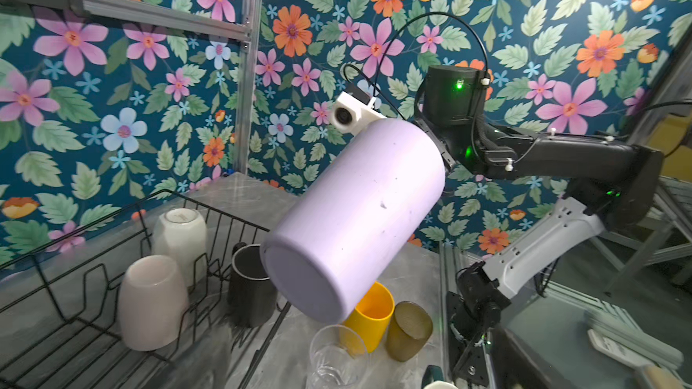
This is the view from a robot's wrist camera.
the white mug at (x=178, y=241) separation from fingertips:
17in
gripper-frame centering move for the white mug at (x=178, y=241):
left by 11in, then down by 7in
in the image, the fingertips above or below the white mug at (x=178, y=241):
below
